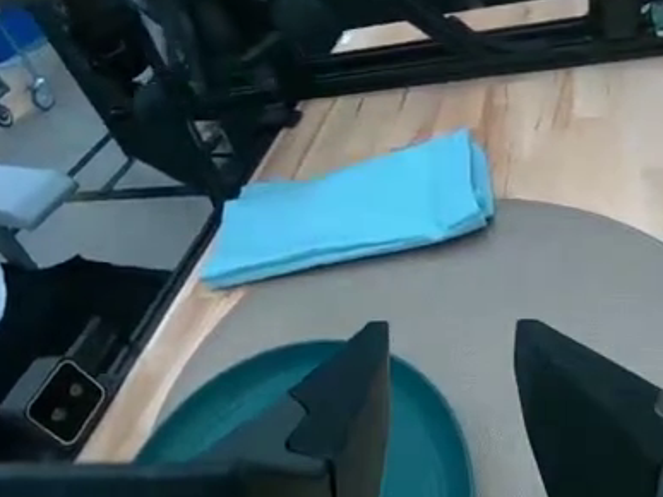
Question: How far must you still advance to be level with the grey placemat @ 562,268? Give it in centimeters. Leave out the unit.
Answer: 25.4

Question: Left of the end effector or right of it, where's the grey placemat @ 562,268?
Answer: right

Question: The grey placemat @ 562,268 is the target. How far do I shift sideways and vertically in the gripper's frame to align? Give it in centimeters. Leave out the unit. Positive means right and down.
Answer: 10.3, 9.3

